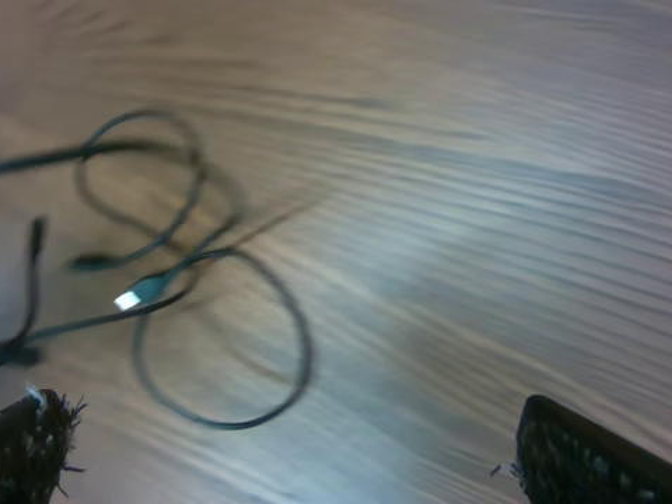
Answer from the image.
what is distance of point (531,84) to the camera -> 11.7 inches
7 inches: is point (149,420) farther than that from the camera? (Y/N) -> Y
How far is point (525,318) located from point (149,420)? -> 11.6 inches
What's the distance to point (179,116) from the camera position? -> 14.1 inches
